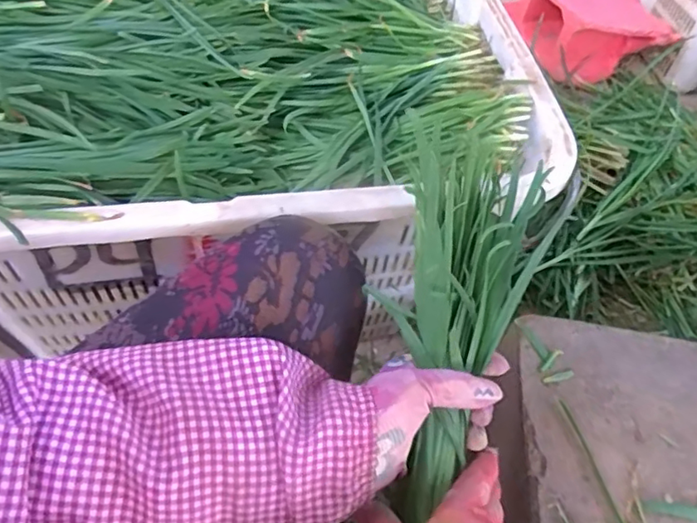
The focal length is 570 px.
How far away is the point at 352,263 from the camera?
421 mm

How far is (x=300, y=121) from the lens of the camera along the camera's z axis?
556mm

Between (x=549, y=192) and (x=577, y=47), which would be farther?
(x=577, y=47)

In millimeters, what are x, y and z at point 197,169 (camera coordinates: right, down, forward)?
(-136, -83, 504)

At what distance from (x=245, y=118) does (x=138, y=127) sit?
0.099 meters

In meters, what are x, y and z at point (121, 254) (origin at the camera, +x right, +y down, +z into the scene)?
(-0.197, -0.006, 0.491)

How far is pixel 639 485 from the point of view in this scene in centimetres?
50.1

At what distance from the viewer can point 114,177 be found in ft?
1.574

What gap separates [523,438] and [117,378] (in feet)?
1.172

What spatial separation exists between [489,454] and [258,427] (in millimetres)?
179

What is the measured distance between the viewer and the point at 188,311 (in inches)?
15.25

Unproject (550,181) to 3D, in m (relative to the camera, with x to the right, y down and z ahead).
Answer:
(0.181, -0.072, 0.504)

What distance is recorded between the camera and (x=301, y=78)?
56.0cm

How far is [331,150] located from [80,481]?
0.346 m

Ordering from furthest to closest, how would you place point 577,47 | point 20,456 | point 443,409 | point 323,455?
point 577,47 → point 443,409 → point 323,455 → point 20,456

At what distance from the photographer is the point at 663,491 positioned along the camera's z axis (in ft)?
1.641

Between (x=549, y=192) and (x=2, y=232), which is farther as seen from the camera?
(x=549, y=192)

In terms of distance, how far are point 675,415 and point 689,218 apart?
17.91 inches

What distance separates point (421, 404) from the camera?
0.367 metres

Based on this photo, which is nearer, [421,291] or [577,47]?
[421,291]

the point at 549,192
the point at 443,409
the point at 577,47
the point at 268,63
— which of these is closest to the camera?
the point at 443,409

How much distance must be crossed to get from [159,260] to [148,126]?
0.414 ft

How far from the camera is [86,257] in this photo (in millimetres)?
483
